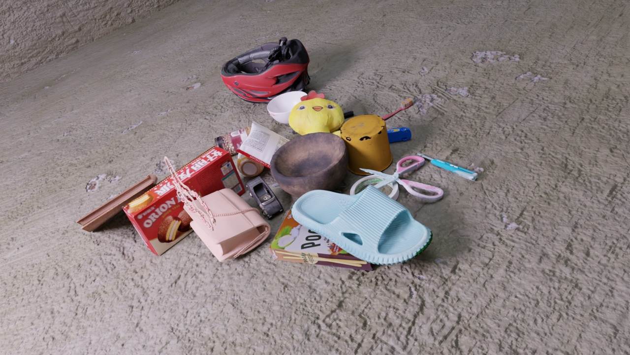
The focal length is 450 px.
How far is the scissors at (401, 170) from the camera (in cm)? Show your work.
Opposite edges: (352, 185), (443, 192)
True size across the line of sight ≈ 17.8 cm
Size in the image = √((443 - 352)² + (192 - 185)²) = 91 px
Depth = focal length · true size / size in the image = 450 · 17.8 / 91 = 88.0 cm
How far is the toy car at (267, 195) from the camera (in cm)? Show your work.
Opposite edges: (252, 179), (276, 215)
True size across the line of sight ≈ 8.9 cm
Size in the image = √((276 - 252)² + (215 - 179)²) = 43 px
Depth = focal length · true size / size in the image = 450 · 8.9 / 43 = 93.1 cm
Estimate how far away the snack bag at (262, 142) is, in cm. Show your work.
Opposite edges: (251, 122), (288, 141)
True size across the line of sight ≈ 9.4 cm
Size in the image = √((288 - 251)² + (141 - 122)²) = 42 px
Depth = focal length · true size / size in the image = 450 · 9.4 / 42 = 100.7 cm
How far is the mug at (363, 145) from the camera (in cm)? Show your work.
Opposite edges: (352, 117), (367, 174)
True size across the line of sight ≈ 12.8 cm
Size in the image = √((367 - 352)² + (174 - 117)²) = 59 px
Depth = focal length · true size / size in the image = 450 · 12.8 / 59 = 97.6 cm
